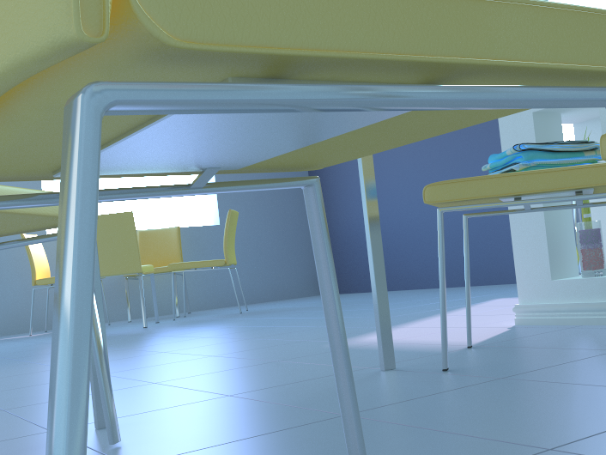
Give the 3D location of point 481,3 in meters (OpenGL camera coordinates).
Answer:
(0.10, 0.13, -0.44)

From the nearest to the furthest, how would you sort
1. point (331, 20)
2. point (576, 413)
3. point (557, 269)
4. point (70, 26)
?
point (70, 26), point (331, 20), point (576, 413), point (557, 269)

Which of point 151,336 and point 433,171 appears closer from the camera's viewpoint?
point 151,336

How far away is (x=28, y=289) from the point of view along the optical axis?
221 inches

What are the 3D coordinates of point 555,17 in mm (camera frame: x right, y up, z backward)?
(154, 128, -473)

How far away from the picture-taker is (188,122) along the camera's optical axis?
47 cm

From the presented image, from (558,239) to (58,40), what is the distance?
212 centimetres

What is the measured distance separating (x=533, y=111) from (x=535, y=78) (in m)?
1.84

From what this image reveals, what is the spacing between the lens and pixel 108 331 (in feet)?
14.7

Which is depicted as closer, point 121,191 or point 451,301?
point 121,191

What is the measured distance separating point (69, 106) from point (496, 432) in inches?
31.5

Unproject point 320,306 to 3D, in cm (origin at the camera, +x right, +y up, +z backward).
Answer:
(11, -50, -480)

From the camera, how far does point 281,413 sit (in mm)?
1250

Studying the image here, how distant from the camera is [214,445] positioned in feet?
3.47

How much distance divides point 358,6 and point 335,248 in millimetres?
6454

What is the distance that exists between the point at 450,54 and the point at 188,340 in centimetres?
281

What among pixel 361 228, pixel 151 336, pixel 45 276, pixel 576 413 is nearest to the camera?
pixel 576 413

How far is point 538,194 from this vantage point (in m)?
1.51

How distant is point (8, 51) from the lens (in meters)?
0.34

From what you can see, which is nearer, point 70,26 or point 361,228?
point 70,26

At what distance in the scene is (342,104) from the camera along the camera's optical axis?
38cm

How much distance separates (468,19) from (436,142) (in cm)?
537

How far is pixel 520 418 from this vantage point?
3.38 feet
